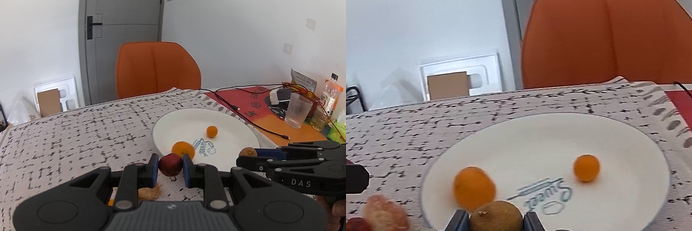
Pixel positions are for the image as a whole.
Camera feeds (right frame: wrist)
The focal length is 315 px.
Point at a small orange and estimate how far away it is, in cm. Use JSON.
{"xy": [586, 168], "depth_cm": 27.0}
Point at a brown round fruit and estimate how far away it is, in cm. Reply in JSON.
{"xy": [496, 229], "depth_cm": 12.4}
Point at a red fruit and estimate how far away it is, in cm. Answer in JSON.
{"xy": [358, 227], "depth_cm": 25.6}
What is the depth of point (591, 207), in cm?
24.7
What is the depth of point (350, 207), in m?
0.31
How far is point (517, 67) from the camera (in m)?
1.73
